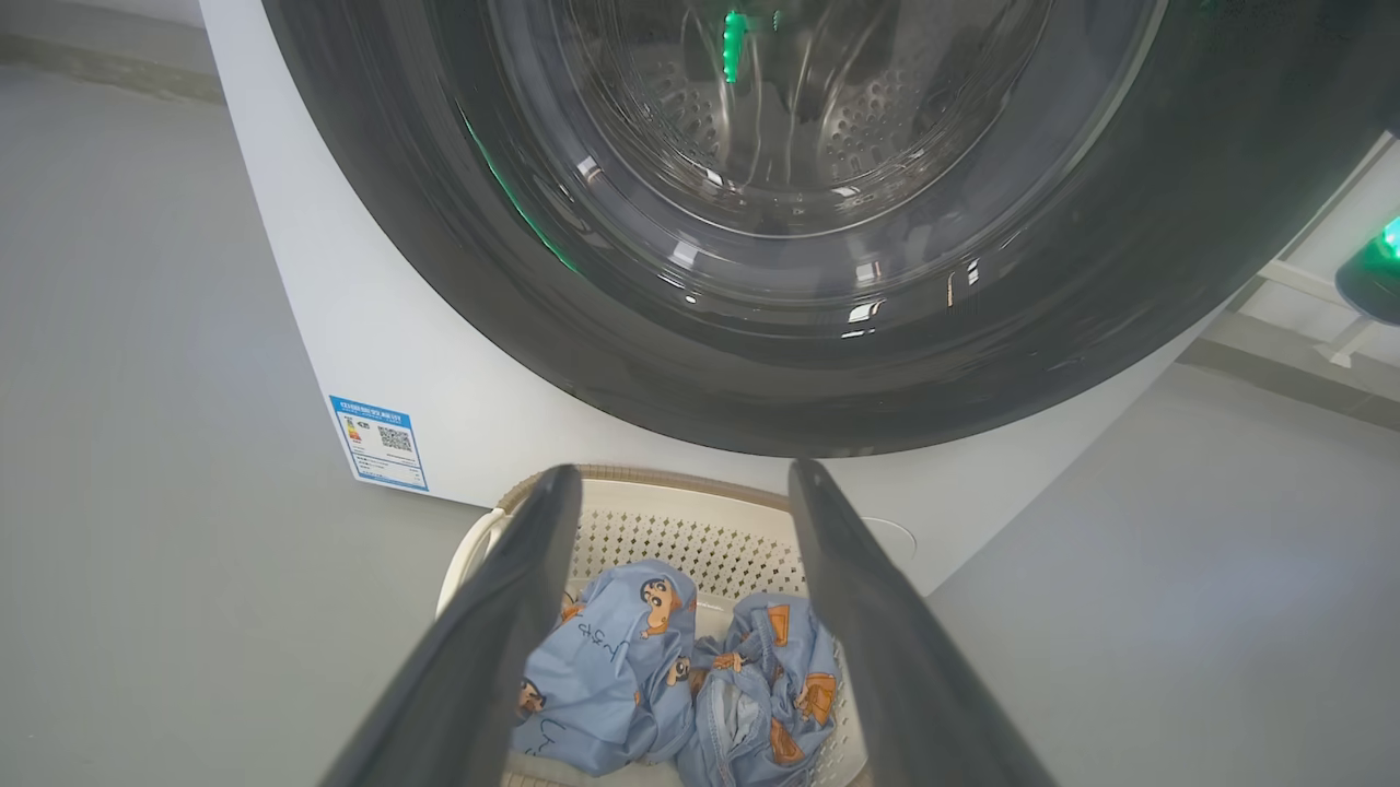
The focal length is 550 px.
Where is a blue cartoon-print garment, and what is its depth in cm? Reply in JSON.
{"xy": [766, 723], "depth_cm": 37.8}
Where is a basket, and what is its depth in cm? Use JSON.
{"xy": [697, 523], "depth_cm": 47.0}
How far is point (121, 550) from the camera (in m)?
0.420
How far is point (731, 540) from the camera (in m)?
0.475
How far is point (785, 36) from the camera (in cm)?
28.1
